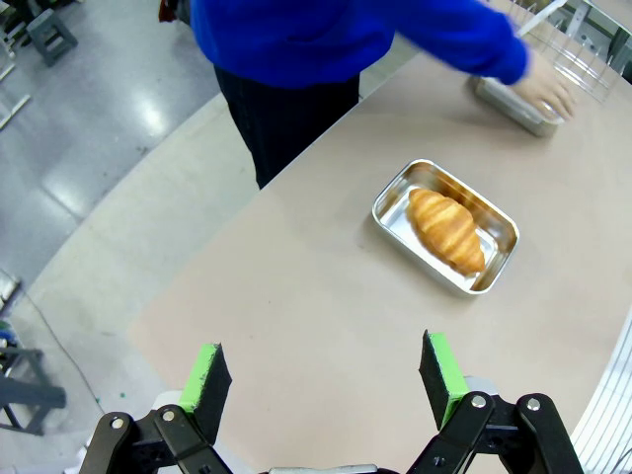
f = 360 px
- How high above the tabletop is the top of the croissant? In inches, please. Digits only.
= 1.8
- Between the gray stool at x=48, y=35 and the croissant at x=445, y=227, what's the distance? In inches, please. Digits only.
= 142.2
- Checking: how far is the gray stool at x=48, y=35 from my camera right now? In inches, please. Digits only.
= 85.4
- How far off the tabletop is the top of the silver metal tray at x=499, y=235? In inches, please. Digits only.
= 1.9
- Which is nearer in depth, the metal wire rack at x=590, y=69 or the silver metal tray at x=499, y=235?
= silver metal tray
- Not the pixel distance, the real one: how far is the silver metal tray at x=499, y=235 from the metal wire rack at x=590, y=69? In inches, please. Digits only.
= 25.1
